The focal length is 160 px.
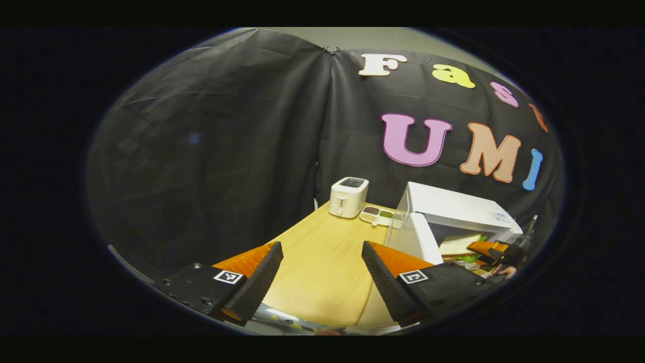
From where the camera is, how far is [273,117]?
548mm

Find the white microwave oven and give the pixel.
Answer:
[456,217]

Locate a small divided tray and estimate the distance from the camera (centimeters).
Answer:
(378, 215), 64.9 centimeters

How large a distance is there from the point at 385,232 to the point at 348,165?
0.409 m

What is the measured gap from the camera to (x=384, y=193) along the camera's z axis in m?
0.742

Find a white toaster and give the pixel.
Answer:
[348,196]

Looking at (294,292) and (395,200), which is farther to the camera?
(395,200)

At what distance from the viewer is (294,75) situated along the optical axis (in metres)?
0.547

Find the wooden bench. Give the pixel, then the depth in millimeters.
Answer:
(322, 252), 426 millimeters

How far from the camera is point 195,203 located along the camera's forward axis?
394 millimetres

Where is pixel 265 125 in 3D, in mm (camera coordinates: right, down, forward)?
(-213, -248, 535)

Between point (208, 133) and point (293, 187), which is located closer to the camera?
point (208, 133)

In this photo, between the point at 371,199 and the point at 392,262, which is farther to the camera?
the point at 371,199

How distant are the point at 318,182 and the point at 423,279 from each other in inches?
31.72

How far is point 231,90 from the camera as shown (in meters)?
0.380

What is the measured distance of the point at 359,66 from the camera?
0.618 m

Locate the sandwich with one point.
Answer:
(459, 245)

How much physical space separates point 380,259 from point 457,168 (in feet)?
2.307

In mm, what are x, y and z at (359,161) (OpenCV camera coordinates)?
(180, -124, 763)

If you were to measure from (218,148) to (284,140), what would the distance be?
0.277 metres

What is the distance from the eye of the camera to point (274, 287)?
0.282 meters

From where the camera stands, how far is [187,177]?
356 millimetres
